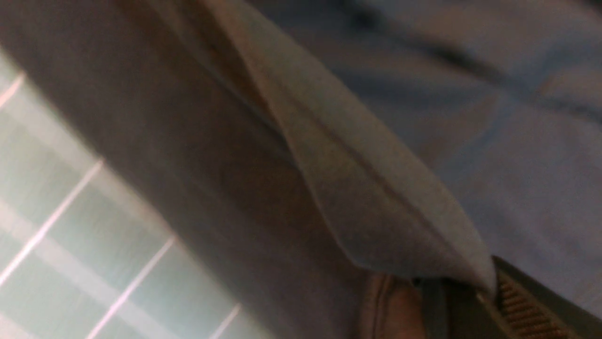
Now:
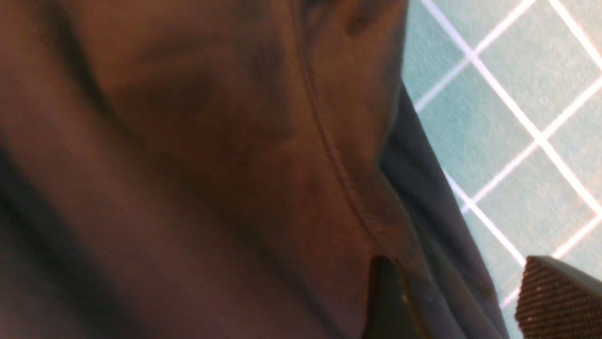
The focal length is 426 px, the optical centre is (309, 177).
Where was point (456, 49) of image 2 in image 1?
out of view
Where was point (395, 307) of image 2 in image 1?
on the gripper
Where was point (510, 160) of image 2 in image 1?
out of view
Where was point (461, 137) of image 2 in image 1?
out of view
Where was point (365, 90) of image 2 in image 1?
out of view
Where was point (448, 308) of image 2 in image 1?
out of view
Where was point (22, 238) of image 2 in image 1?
out of view
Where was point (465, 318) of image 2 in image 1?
out of view
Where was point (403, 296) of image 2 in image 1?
on the gripper
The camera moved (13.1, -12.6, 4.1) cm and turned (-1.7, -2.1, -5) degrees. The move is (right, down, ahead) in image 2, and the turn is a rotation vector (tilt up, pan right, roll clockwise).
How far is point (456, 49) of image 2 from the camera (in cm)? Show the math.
In image 1: out of view, so can't triangulate
Estimated depth ≈ 16.3 cm
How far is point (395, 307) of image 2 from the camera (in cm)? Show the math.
In image 1: it moves with the camera, so can't triangulate
Estimated depth ≈ 8.6 cm
